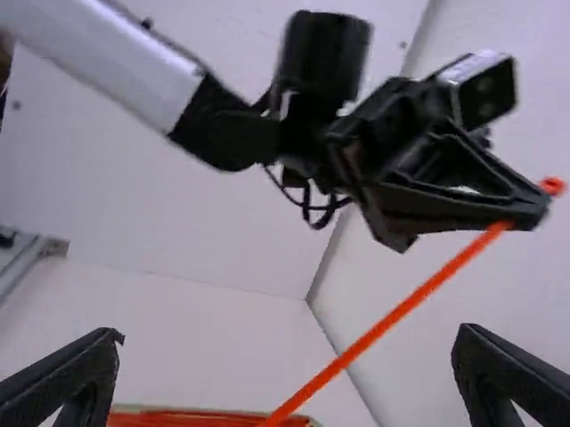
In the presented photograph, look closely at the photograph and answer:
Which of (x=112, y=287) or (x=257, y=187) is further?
(x=257, y=187)

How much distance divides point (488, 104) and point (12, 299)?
2.447 ft

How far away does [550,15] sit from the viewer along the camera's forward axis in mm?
573

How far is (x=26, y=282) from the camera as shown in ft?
2.145

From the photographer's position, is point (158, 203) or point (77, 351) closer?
point (77, 351)

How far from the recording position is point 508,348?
0.075 meters

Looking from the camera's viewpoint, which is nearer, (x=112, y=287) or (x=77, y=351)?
(x=77, y=351)

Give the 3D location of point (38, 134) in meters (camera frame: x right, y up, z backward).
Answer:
(-0.493, 0.165, -0.689)

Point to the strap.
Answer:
(401, 311)

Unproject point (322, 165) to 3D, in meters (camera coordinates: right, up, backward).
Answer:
(0.026, 0.037, -0.252)

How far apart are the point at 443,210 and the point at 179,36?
0.695m

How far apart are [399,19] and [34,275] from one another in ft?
3.155

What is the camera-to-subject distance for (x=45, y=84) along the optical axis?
0.665 meters

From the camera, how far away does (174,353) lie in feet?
2.043

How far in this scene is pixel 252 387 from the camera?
2.020 ft

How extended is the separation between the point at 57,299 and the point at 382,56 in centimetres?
86.3

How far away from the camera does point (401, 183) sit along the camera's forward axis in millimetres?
196

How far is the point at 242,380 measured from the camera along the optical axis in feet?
2.044
